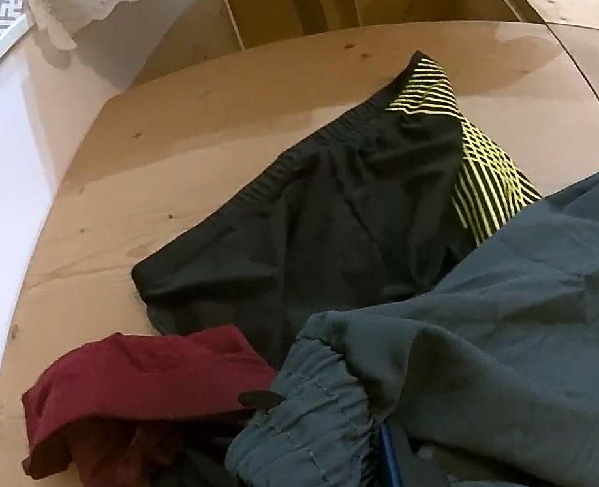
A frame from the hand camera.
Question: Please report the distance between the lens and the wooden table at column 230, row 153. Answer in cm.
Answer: 40.0 centimetres

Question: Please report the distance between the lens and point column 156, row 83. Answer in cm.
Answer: 55.6 centimetres

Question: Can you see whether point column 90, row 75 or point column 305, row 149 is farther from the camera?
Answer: point column 90, row 75

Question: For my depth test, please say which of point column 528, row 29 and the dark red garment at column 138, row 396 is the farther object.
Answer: point column 528, row 29

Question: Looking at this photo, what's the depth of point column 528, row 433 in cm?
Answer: 11.2 centimetres

